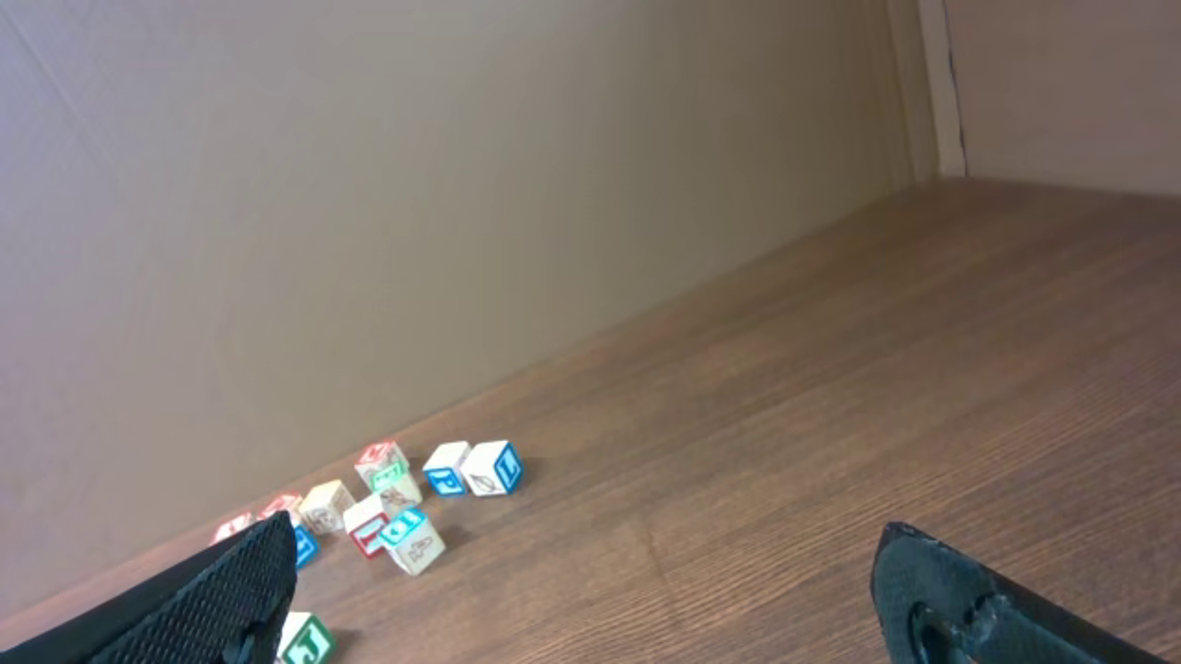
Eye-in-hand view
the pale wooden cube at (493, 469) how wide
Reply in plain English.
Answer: To fit around the pale wooden cube at (493, 469), the fingers should spread 0.045m.
